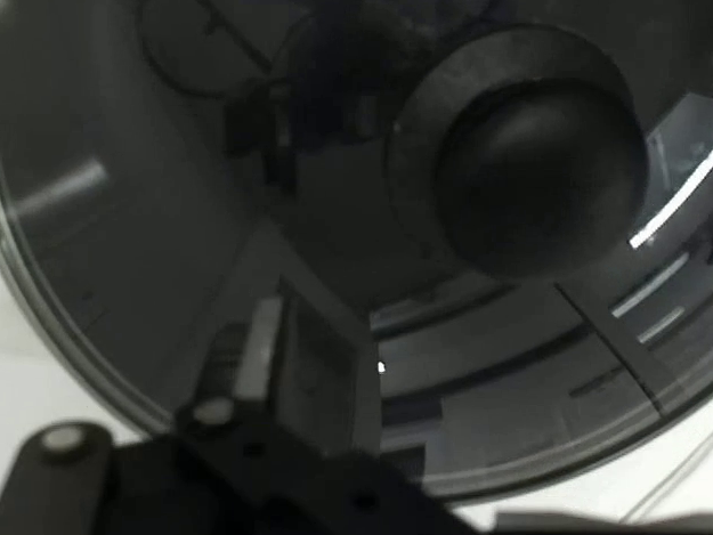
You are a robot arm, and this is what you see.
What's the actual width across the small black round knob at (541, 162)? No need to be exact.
48 mm.
